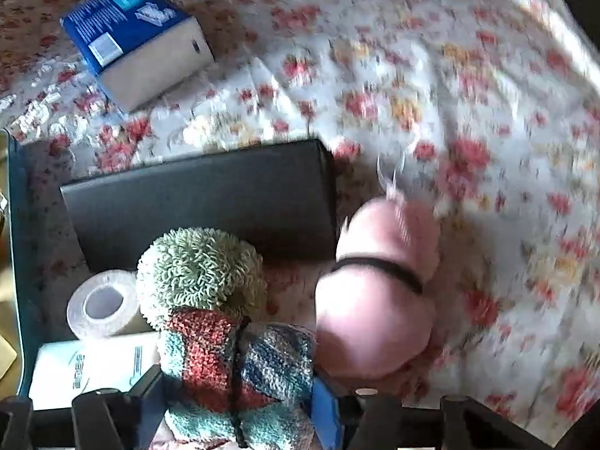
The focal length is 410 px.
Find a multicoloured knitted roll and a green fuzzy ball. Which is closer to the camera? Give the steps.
Multicoloured knitted roll: at (239, 368), depth ~ 12.3 cm
Green fuzzy ball: at (200, 274), depth ~ 18.2 cm
Comparison: 12.3 < 18.2
Closer to the camera: multicoloured knitted roll
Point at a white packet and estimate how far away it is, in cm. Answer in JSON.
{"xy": [84, 368], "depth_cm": 18.9}
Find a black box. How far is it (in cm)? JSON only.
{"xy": [206, 202], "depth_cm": 22.1}
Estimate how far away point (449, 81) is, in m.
0.250
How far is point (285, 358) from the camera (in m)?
0.122
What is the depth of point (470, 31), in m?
0.282
